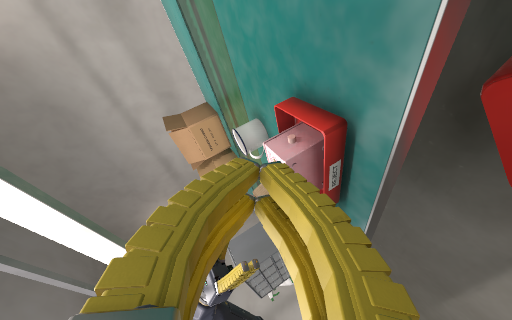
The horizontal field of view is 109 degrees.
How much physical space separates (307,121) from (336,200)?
17.8 centimetres

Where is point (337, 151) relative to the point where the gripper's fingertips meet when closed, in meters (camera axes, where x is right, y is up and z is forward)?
(0.114, 0.032, 0.113)

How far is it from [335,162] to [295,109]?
9.9cm

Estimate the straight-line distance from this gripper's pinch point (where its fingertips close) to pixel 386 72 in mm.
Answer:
157

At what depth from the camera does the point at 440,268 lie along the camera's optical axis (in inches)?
46.24

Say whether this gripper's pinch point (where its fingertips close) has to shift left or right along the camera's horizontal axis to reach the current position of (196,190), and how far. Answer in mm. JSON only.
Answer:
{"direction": "left", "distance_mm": 31}

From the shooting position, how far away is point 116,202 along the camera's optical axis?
248.8cm

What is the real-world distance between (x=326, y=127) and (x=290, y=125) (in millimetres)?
124

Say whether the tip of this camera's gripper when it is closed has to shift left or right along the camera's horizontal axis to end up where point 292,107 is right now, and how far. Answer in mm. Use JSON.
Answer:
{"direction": "right", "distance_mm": 56}

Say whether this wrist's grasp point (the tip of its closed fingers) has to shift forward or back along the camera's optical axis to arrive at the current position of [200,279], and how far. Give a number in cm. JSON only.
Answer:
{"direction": "back", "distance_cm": 5.9}

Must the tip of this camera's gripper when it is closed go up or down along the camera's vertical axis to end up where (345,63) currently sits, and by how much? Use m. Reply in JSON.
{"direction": "up", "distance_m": 0.125}

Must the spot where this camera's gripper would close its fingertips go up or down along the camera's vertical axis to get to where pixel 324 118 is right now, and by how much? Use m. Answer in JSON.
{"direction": "up", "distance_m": 0.076}

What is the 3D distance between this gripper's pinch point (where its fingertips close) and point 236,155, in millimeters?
1172

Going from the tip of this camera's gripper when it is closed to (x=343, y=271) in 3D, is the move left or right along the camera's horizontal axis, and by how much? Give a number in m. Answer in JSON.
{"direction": "right", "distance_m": 0.031}

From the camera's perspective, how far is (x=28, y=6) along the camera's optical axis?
1.38 m

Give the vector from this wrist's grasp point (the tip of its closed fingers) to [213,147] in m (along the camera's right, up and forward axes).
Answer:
(-0.285, 0.104, 1.086)

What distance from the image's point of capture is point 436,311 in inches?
55.34

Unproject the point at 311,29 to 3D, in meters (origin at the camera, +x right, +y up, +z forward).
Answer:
(0.066, 0.154, 0.218)

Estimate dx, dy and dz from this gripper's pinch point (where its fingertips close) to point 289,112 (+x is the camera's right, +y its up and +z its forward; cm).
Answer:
(5.0, 9.2, 13.3)

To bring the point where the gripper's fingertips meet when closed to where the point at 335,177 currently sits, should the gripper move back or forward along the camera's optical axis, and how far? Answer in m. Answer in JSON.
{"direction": "forward", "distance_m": 0.149}
